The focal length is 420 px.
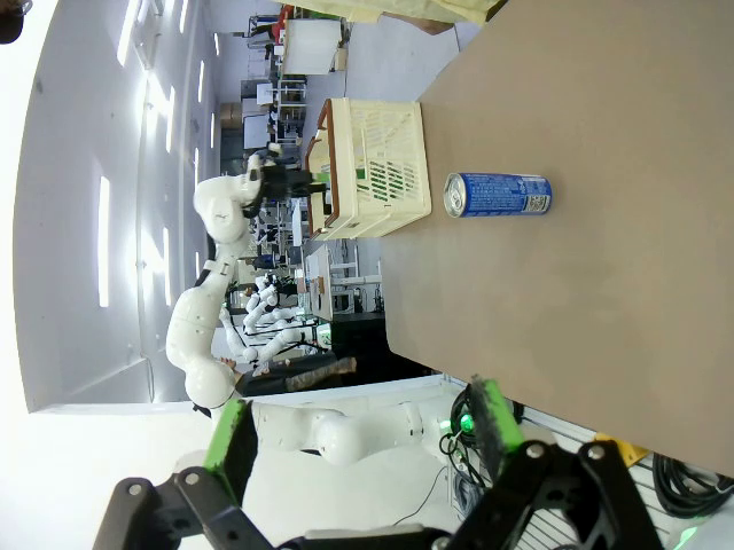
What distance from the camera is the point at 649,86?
30.5cm

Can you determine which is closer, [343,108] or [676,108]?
[676,108]

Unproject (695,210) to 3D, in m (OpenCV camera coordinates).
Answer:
(0.297, -0.066, 0.283)

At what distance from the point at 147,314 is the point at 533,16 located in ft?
13.46

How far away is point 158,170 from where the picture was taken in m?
4.11

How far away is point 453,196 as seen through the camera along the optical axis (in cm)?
47.3

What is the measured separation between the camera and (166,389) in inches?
156.44

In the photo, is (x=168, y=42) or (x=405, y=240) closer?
(x=405, y=240)

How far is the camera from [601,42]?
35.1cm

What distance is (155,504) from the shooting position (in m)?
0.09

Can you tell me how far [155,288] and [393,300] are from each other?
3666 millimetres

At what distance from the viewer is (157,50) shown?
376.7 centimetres

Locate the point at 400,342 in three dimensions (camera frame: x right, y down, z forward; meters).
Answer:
(0.091, 0.156, 1.078)

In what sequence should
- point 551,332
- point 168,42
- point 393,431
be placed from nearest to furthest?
point 551,332 → point 393,431 → point 168,42

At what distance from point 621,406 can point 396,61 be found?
328.9cm

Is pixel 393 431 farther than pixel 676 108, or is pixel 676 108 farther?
pixel 393 431

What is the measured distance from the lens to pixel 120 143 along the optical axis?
3159 millimetres

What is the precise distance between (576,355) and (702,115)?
1.040 ft

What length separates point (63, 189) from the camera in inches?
89.67

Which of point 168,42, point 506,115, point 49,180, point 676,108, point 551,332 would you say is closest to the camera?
point 676,108

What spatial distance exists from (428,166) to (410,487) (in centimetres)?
105.1

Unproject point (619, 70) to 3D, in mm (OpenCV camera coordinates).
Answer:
(268, -225, 337)

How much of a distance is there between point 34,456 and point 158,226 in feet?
10.17
